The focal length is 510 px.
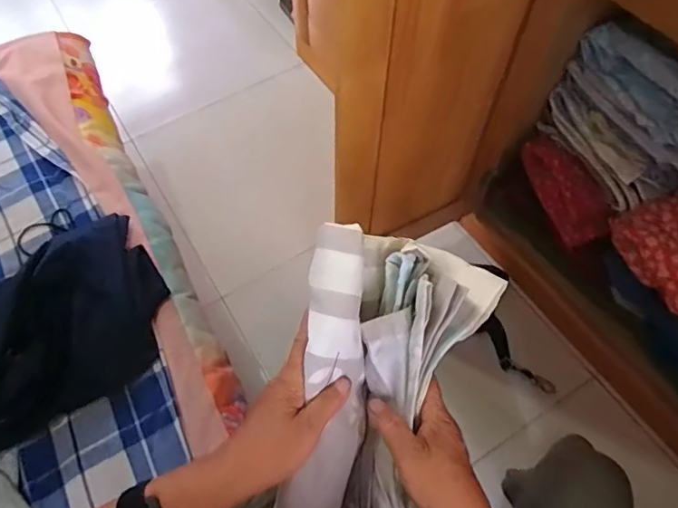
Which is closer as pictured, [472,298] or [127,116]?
[472,298]

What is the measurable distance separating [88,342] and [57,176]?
12.10 inches

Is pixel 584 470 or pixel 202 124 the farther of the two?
pixel 202 124

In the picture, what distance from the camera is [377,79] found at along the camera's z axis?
0.666 meters

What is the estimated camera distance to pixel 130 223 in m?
0.745

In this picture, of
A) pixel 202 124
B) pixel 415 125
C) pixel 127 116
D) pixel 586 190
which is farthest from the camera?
pixel 127 116

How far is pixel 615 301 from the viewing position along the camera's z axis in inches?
41.89

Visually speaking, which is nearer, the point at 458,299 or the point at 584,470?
the point at 458,299

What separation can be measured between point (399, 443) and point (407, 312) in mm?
99

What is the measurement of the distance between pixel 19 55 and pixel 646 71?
1.087 meters

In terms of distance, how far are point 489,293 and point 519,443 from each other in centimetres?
75.2

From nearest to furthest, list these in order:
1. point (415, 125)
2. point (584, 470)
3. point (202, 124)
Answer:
point (584, 470)
point (415, 125)
point (202, 124)

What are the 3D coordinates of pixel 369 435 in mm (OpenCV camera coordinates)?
(26, 157, 451)

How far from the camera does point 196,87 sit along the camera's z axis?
78.61 inches

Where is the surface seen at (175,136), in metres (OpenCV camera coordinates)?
(-0.461, -0.331, 1.404)

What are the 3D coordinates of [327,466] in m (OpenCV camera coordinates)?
(-0.010, 0.170, 0.413)

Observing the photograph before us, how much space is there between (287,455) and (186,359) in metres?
0.353

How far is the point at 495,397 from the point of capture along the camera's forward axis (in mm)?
1082

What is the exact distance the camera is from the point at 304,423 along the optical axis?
36.6 centimetres

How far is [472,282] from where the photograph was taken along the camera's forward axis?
0.440 meters

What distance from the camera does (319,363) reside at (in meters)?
0.385

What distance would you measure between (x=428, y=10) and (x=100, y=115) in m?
0.618

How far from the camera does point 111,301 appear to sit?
665 millimetres
